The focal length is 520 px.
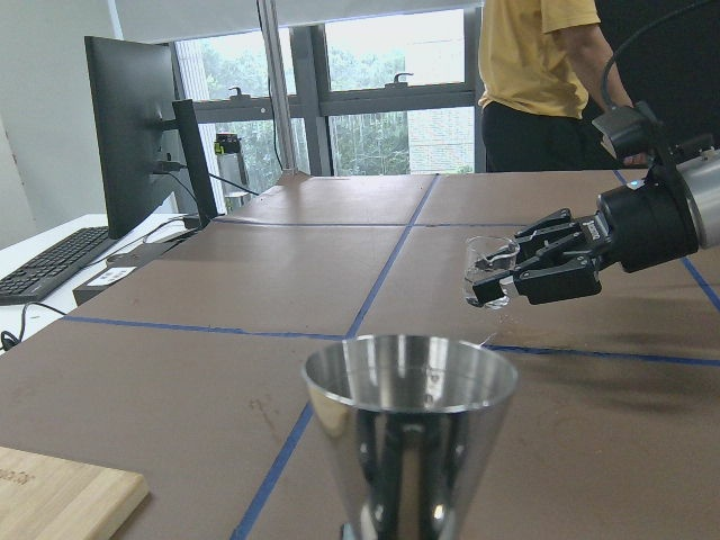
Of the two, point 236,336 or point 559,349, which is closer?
point 559,349

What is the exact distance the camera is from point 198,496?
38.7 cm

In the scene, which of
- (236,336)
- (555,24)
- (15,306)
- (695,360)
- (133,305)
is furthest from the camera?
(555,24)

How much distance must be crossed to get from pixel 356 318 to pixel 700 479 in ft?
1.213

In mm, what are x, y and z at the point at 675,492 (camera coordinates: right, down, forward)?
(215, 150, 356)

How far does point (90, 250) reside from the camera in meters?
1.216

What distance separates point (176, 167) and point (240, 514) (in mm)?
908

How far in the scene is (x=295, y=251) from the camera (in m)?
0.860

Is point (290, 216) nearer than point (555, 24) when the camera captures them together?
Yes

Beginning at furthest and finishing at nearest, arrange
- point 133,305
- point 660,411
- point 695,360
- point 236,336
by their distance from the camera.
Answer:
point 133,305 > point 236,336 > point 695,360 > point 660,411

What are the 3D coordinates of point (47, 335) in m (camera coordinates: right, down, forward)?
(-0.389, 0.078, 0.649)

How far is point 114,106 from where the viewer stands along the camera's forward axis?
2.784 feet

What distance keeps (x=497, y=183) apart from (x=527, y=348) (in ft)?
2.287

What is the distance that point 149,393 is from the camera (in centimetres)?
51.6

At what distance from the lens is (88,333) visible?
2.125ft

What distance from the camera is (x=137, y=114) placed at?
0.959m

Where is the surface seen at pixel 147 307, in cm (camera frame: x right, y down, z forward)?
(-28.6, 4.7, 70.5)

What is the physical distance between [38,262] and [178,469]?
96.7 centimetres

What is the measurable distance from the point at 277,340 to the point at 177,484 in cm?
21.6

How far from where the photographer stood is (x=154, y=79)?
3.482 feet

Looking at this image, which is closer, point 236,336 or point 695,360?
point 695,360

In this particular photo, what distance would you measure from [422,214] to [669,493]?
0.696 m

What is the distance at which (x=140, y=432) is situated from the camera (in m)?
0.462
